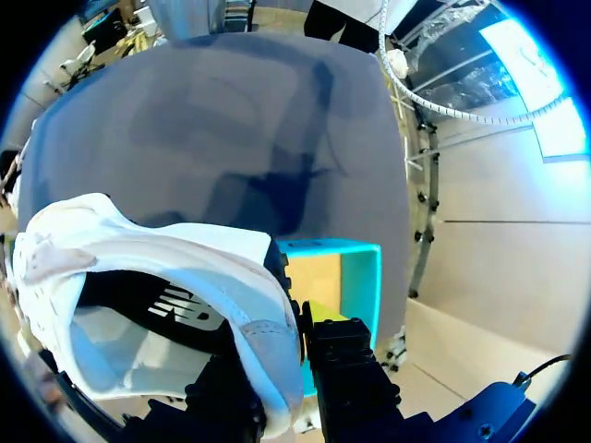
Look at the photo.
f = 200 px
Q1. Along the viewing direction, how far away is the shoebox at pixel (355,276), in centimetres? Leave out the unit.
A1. 37.1

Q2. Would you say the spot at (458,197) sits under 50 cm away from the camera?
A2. no

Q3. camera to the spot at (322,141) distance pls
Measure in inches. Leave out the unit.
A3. 16.6

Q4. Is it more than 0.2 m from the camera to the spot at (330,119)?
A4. yes

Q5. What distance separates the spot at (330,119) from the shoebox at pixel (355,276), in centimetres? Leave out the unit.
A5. 37.1

